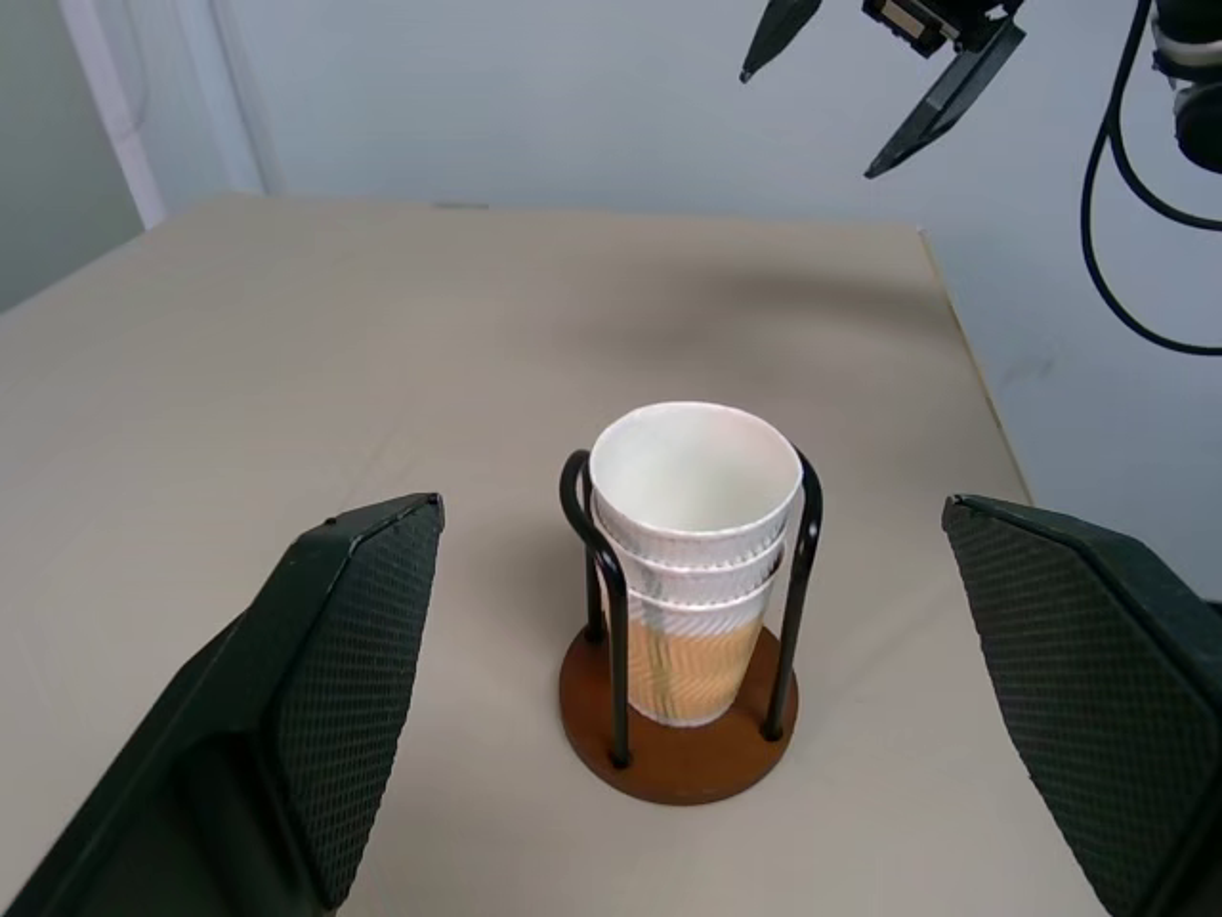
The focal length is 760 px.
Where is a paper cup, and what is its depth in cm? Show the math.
Position in the image: (697, 482)
Endpoints: (594, 485), (799, 485)
Apparent size = 799 - 594 = 205 px
True size ≈ 7.1 cm
Distance = focal length × true size / apparent size = 760 × 7.1 / 205 = 26.3 cm
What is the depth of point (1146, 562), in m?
0.072
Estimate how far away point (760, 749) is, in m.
0.299
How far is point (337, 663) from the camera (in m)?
0.069
